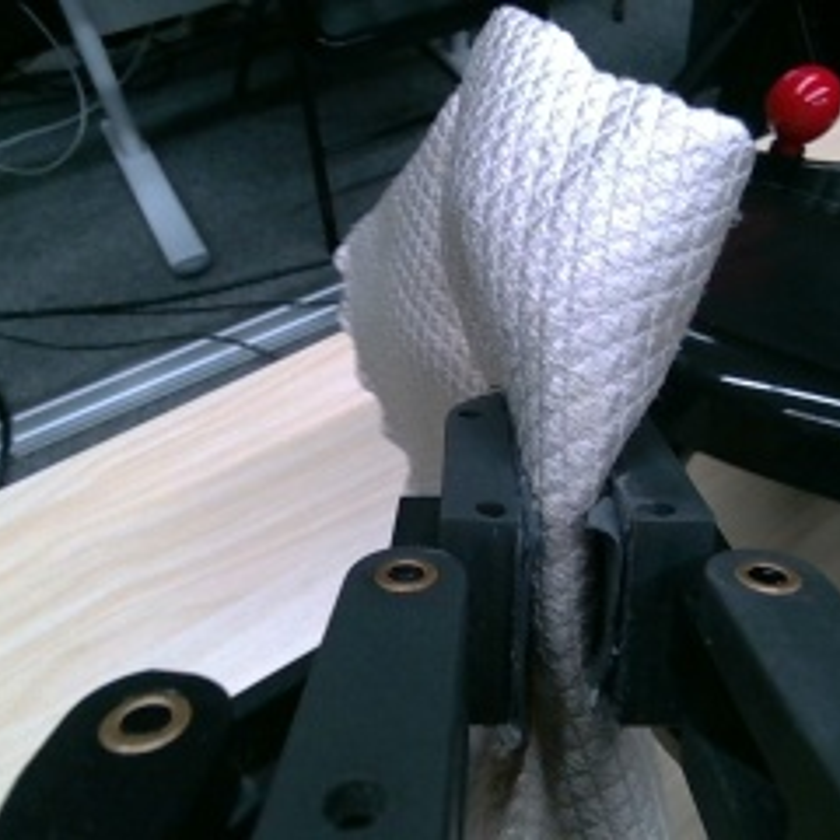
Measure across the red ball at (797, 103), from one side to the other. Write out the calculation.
Physical size ≈ 2.9 cm
Edges: (777, 83), (824, 130)
Apparent size = √((824 - 777)² + (130 - 83)²) = 66 px
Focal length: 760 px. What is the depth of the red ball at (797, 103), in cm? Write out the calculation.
Distance = focal length × physical size / apparent size = 760 × 2.9 / 66 = 33.4 cm
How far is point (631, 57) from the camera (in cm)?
171.2
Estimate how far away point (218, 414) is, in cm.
40.2
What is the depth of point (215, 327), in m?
1.274
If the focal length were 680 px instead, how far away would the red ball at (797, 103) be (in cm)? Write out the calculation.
Distance = focal length × physical size / apparent size = 680 × 2.9 / 66 = 29.9 cm
